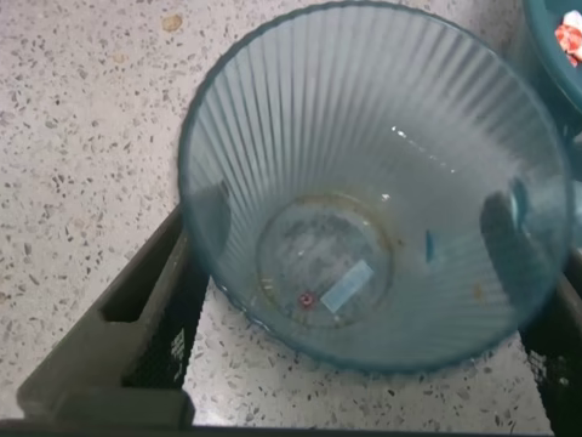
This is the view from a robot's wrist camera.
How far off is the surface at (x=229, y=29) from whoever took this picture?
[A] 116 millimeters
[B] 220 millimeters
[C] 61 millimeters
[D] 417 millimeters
[B] 220 millimeters
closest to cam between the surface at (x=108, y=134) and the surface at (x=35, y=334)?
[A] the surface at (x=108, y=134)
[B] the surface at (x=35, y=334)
[B] the surface at (x=35, y=334)
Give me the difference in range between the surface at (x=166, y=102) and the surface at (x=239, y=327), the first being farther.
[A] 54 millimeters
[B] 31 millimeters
[B] 31 millimeters
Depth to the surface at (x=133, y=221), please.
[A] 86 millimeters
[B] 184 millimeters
[B] 184 millimeters
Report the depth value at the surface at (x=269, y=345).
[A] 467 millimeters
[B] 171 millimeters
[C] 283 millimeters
[B] 171 millimeters
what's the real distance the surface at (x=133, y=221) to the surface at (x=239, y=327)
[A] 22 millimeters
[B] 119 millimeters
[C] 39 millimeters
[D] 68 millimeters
[D] 68 millimeters
